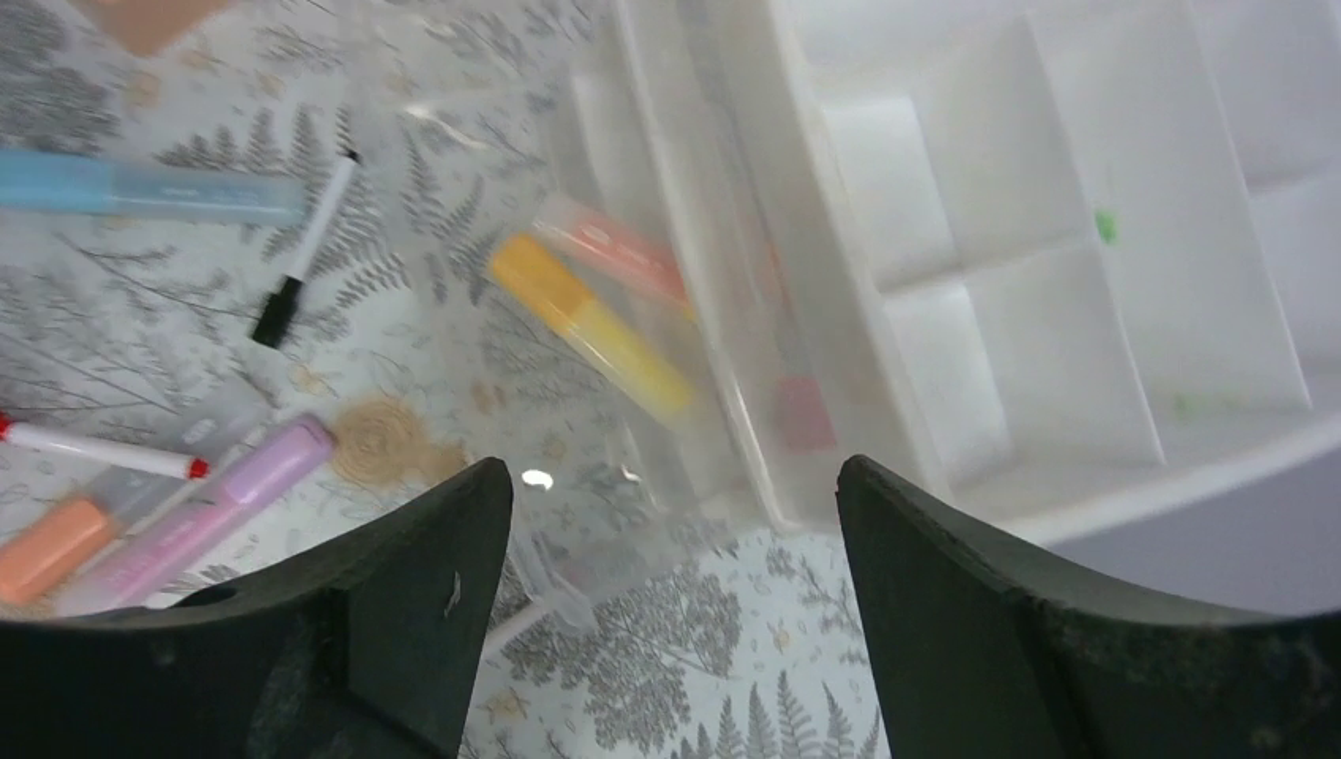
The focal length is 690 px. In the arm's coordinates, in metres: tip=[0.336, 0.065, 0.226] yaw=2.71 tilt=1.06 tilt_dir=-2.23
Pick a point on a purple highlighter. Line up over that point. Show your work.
Purple highlighter: at (179, 538)
Where the gripper would land: (522, 479)
Offset right in the picture ≈ -0.147 m
Offset up in the picture ≈ -0.025 m
Picture right, in the arm's axes = (cos(yaw), sin(yaw)) = (cos(2.71), sin(2.71)) = (-0.908, 0.418)
Picture up, in the arm's axes = (-sin(yaw), cos(yaw)) = (-0.418, -0.908)
Move = offset right * picture right + offset up * picture up = -0.147 * (-0.908, 0.418) + (-0.025) * (-0.418, -0.908) = (0.144, -0.039) m
New position = tip + move = (0.336, 0.065) + (0.144, -0.039) = (0.480, 0.026) m
Length of the move = sqrt(0.144^2 + (-0.039)^2) = 0.149 m
Lined up before moving (within 0.02 m)? 0.149 >= 0.02, so no
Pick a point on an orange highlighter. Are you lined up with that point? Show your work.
Orange highlighter: at (528, 272)
Where the gripper would land: (522, 479)
Offset right in the picture ≈ -0.013 m
Offset up in the picture ≈ 0.082 m
Picture right, in the arm's axes = (cos(yaw), sin(yaw)) = (cos(2.71), sin(2.71)) = (-0.908, 0.418)
Picture up, in the arm's axes = (-sin(yaw), cos(yaw)) = (-0.418, -0.908)
Move = offset right * picture right + offset up * picture up = -0.013 * (-0.908, 0.418) + 0.082 * (-0.418, -0.908) = (-0.022, -0.080) m
New position = tip + move = (0.336, 0.065) + (-0.022, -0.080) = (0.314, -0.015) m
Length of the move = sqrt((-0.022)^2 + (-0.080)^2) = 0.083 m
Lined up (within 0.02 m)? 0.083 >= 0.02, so no
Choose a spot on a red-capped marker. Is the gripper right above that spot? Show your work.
Red-capped marker: at (132, 457)
Where the gripper would land: (522, 479)
Offset right in the picture ≈ -0.163 m
Offset up in the picture ≈ 0.009 m
Picture right, in the arm's axes = (cos(yaw), sin(yaw)) = (cos(2.71), sin(2.71)) = (-0.908, 0.418)
Picture up, in the arm's axes = (-sin(yaw), cos(yaw)) = (-0.418, -0.908)
Move = offset right * picture right + offset up * picture up = -0.163 * (-0.908, 0.418) + 0.009 * (-0.418, -0.908) = (0.144, -0.076) m
New position = tip + move = (0.336, 0.065) + (0.144, -0.076) = (0.480, -0.011) m
Length of the move = sqrt(0.144^2 + (-0.076)^2) = 0.163 m
Lined up (within 0.02 m)? 0.163 >= 0.02, so no
